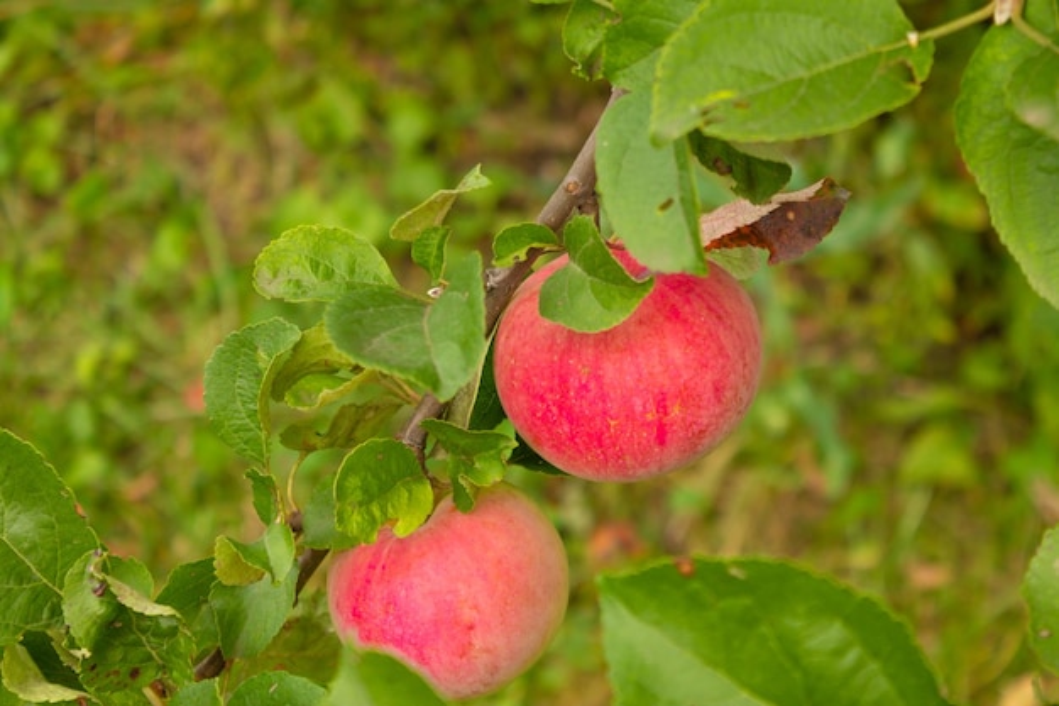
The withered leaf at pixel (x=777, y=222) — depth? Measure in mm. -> 495 millimeters
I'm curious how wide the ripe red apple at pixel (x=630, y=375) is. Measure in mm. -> 73 millimeters
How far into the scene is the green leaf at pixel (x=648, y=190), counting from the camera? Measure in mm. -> 439 millimeters
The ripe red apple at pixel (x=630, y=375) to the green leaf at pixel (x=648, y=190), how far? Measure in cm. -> 6.9 centimeters
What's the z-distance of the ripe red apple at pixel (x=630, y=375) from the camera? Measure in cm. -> 49.0 centimeters
